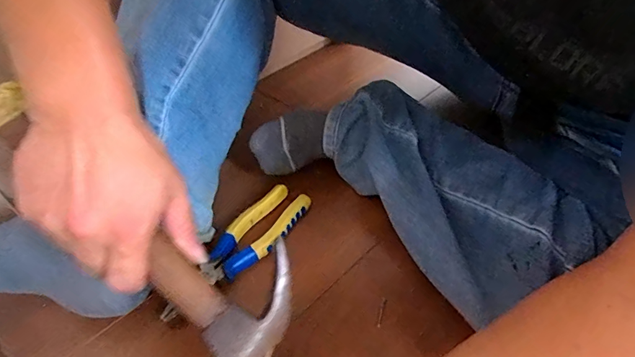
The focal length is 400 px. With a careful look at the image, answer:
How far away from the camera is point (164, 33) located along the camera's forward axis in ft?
1.252

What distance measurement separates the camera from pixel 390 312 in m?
0.381

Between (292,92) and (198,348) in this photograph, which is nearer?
(198,348)

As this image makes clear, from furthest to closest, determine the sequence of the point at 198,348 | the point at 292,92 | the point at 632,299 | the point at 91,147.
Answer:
the point at 292,92 → the point at 198,348 → the point at 91,147 → the point at 632,299

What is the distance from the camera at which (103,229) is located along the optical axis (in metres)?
0.248

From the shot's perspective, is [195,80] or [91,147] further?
[195,80]

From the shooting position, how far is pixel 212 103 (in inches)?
16.09

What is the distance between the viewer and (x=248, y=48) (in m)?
0.428

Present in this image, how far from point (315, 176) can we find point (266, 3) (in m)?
0.207

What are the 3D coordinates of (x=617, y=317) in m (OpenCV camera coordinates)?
(0.146, 0.067, 0.196)

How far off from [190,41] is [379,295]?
0.305m

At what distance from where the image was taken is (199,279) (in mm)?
297

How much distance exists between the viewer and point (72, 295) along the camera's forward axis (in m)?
0.352

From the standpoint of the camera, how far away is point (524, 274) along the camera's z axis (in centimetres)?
29.7

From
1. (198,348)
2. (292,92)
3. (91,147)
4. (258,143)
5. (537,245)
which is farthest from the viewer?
(292,92)

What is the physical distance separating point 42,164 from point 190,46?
18.0cm

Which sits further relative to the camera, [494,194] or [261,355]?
[494,194]

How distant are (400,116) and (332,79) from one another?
28.1 cm

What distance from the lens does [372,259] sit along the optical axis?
1.400 feet

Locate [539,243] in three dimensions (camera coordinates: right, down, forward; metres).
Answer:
(0.161, 0.047, 0.292)

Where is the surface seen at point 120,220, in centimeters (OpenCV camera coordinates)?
(-12.3, 2.6, 25.1)

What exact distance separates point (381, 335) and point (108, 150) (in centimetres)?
27.3

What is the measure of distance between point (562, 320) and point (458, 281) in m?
0.136
